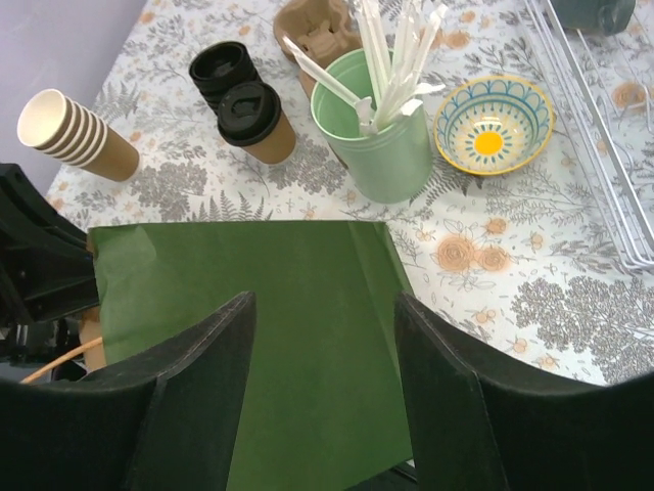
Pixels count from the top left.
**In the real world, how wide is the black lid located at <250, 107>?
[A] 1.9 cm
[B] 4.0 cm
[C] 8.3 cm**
C

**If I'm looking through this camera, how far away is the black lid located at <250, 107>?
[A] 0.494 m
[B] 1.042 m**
A

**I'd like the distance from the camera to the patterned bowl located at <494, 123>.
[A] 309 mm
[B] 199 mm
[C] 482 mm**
C

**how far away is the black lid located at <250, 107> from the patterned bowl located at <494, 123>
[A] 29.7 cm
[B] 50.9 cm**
A

